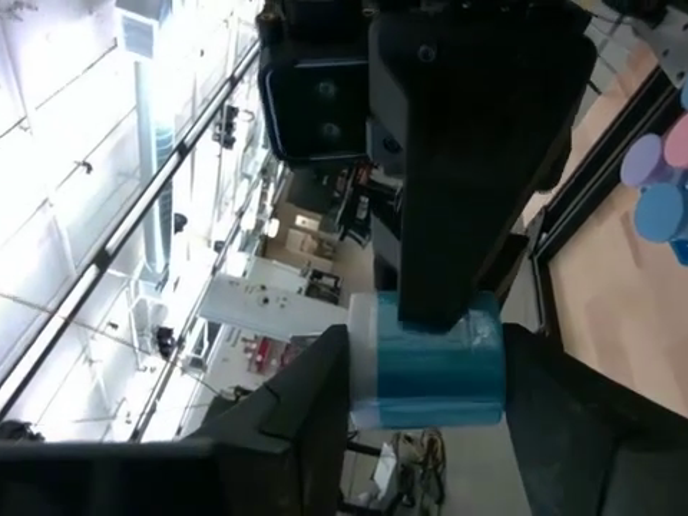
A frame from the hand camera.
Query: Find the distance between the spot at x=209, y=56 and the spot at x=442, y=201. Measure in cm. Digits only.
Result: 481
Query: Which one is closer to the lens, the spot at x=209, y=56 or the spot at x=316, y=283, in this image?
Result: spot at x=209, y=56
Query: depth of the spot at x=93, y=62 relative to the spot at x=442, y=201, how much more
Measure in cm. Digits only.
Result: 354
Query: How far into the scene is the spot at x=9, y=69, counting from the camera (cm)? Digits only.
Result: 300
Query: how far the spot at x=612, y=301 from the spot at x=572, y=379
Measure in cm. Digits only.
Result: 49
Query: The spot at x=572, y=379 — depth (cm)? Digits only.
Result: 7
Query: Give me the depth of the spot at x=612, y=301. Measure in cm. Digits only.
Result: 49
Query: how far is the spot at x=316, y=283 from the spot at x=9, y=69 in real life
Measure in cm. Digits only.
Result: 354
